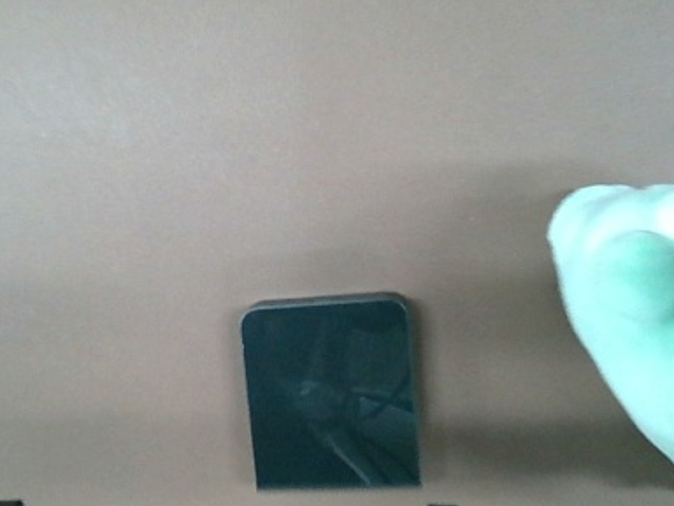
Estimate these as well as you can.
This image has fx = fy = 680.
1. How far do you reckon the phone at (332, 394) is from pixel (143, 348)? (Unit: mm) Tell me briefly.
90 millimetres or so.
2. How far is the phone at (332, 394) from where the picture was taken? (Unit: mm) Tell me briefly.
290 millimetres.
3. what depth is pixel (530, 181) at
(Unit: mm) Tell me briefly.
Roughly 286 millimetres from the viewpoint.
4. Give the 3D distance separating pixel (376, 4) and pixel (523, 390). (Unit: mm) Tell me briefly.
About 173 millimetres, straight-line.
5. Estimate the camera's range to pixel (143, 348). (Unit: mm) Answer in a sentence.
Pixel (143, 348) sits about 305 millimetres away.
